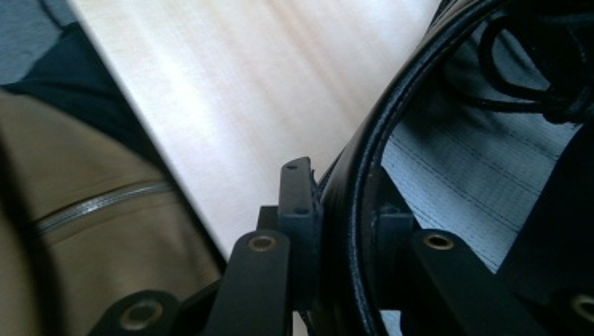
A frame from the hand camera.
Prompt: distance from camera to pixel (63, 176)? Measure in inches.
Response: 7.7

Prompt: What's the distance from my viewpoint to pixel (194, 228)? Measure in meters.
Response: 0.214

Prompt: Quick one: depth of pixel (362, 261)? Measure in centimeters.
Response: 7.0

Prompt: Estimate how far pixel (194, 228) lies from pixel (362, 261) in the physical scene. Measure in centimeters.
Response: 16.4

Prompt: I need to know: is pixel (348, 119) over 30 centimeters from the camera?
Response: No.

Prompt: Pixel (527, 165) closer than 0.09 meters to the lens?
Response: No.

